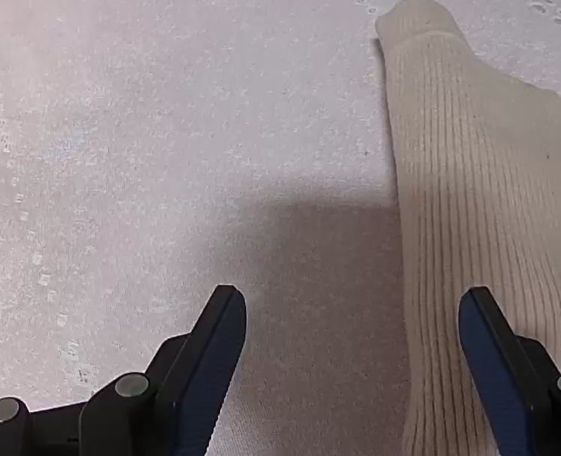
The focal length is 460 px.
[request] i need the depth for pixel [412, 85]
[centimeters]
[reply] 29.2 centimetres
[request] Find the distance between pixel [392, 161] and the camera. [centimeters]
[reply] 27.9 centimetres
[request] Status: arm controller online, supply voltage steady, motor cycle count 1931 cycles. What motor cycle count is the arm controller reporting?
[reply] The motor cycle count is 1931 cycles.
[request] How far is pixel [257, 174] located from the spot at [135, 107] in centimeters?
[reply] 10.6 centimetres
[request] From this vantage point, how far off is the spot at [135, 107] in centimeters?
[reply] 30.2 centimetres
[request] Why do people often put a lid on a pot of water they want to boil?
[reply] To trap heat so it boils faster
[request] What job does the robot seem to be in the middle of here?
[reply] Handling or folding cloth
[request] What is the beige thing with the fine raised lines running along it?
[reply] It looks like a piece of ribbed knit fabric, possibly a garment.
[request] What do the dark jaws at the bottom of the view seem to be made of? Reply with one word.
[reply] Plastic
